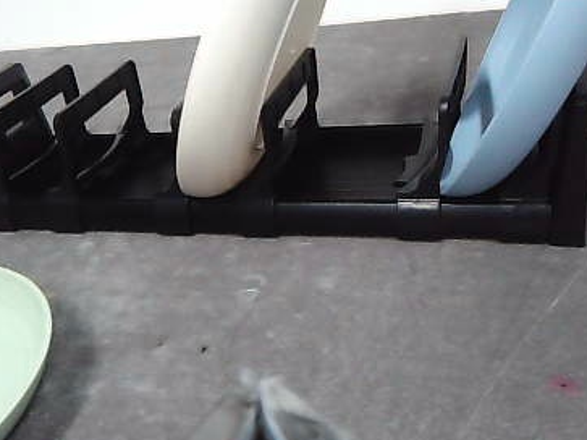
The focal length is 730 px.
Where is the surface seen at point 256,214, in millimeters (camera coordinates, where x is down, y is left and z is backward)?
(-3, 22, -422)

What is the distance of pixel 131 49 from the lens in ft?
2.69

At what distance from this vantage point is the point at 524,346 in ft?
1.03

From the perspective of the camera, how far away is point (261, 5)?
1.119ft

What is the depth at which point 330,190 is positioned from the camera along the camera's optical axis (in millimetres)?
453

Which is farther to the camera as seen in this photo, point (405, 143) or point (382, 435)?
point (405, 143)

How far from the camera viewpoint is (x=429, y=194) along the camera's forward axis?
398 millimetres

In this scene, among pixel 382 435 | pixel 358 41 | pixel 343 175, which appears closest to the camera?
pixel 382 435

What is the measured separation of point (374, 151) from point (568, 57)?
0.649 ft

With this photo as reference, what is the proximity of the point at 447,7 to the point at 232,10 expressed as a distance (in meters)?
0.46

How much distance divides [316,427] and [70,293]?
12.78 inches

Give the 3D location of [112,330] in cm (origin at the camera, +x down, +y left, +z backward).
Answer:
(5.7, 9.3, -36.8)

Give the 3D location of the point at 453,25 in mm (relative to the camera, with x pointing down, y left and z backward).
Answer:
(-184, -151, -711)

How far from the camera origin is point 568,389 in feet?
0.96

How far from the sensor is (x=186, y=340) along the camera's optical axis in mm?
353

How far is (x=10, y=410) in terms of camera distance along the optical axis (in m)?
0.29

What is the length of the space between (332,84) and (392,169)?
0.18m

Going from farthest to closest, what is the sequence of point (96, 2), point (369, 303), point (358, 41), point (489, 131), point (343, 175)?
1. point (96, 2)
2. point (358, 41)
3. point (343, 175)
4. point (369, 303)
5. point (489, 131)

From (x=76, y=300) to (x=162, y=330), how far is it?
0.07 m

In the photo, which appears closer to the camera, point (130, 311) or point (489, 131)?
point (489, 131)

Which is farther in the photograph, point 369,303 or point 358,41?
point 358,41

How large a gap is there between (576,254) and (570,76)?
0.328 feet

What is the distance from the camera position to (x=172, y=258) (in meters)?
0.42
